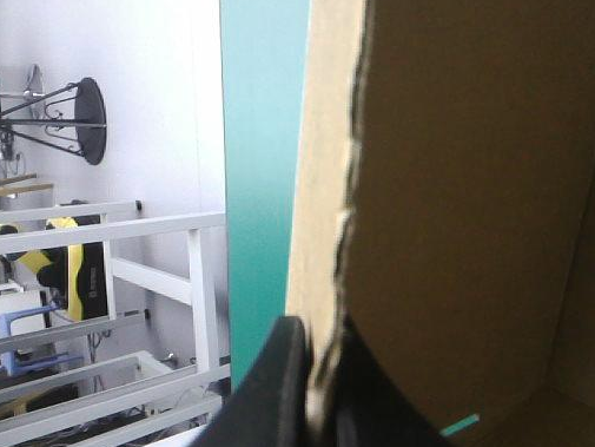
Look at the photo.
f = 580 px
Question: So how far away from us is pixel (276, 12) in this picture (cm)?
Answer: 48.8

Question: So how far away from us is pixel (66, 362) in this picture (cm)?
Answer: 358.3

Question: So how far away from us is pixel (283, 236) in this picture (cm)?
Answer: 51.0

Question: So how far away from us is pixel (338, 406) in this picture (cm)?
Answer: 8.4

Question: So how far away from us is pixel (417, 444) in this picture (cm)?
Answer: 7.3

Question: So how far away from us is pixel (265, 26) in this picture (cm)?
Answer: 50.4

